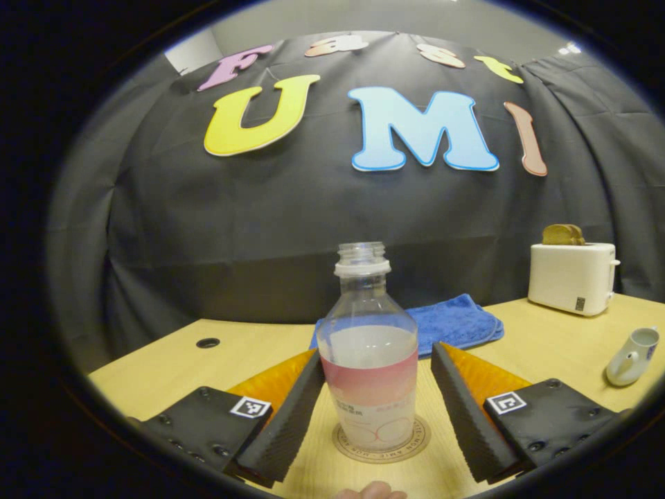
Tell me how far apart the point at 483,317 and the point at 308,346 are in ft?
1.180

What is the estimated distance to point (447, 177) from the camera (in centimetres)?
44.7

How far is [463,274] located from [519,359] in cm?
28.7

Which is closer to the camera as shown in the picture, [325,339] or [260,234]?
[325,339]

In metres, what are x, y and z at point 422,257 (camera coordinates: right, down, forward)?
(0.203, 0.020, 0.466)

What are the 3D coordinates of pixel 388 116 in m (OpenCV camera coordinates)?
(0.123, -0.384, 0.449)

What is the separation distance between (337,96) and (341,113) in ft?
0.257

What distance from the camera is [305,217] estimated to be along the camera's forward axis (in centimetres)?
49.5

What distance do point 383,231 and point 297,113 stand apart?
1.419 feet

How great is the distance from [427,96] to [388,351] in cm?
68.5

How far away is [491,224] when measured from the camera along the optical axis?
1.448 feet

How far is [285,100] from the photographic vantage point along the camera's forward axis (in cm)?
49.5

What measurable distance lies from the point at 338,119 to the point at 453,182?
13.45 inches

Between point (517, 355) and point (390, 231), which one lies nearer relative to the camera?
point (517, 355)

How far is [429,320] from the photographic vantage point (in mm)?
394

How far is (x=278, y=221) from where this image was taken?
505mm

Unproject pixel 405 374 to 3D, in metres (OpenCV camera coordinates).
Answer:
(0.041, 0.089, 0.111)

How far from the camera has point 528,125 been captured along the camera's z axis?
16.04 inches

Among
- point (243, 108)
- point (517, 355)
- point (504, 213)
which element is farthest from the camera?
point (243, 108)

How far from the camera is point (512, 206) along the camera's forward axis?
428 mm

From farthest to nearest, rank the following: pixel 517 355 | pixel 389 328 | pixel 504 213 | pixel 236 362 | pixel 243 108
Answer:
pixel 243 108 > pixel 504 213 > pixel 236 362 > pixel 517 355 > pixel 389 328

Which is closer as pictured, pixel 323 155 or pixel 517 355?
pixel 517 355

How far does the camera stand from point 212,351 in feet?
1.251
